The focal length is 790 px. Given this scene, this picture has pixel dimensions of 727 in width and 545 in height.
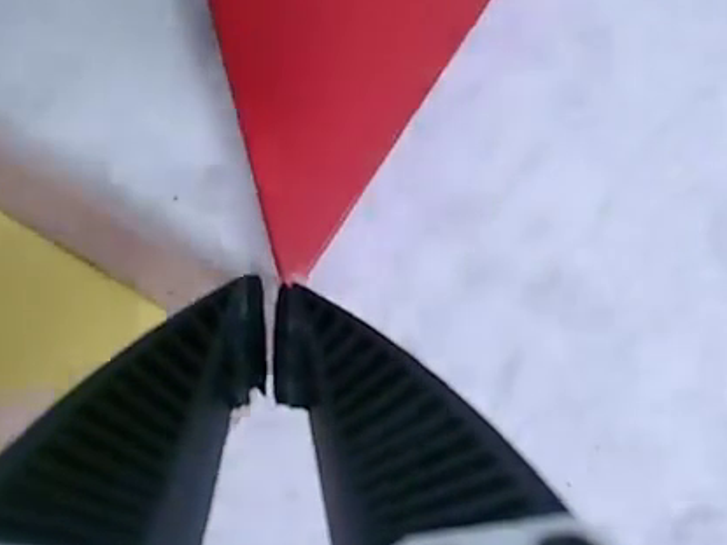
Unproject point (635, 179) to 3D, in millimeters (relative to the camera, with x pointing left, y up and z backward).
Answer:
(-58, 20, -172)

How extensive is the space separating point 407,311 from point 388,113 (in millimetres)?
46

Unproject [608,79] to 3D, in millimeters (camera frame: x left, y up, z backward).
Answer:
(-51, 40, -165)

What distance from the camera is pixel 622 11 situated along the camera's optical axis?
0.161 m

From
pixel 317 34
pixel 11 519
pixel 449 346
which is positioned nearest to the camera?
pixel 11 519

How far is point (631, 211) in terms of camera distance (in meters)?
0.174

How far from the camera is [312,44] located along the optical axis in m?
0.154

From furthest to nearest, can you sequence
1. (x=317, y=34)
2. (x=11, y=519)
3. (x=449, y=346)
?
(x=449, y=346)
(x=317, y=34)
(x=11, y=519)

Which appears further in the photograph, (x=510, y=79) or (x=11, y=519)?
(x=510, y=79)

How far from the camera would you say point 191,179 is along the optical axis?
0.165 metres

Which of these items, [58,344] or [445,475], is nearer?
[445,475]

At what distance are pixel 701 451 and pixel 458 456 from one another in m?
0.121

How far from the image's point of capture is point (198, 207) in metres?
0.167

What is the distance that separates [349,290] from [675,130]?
0.077m

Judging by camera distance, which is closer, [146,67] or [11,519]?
[11,519]

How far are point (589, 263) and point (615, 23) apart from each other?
0.169 ft

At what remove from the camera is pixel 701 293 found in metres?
0.182

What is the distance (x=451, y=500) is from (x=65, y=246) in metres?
0.109

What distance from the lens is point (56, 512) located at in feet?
0.282

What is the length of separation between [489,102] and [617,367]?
0.225 feet

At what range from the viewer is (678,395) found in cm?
18.9

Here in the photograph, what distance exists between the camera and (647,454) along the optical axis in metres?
0.193

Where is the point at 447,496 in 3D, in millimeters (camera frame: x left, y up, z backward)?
(-9, -25, -91)
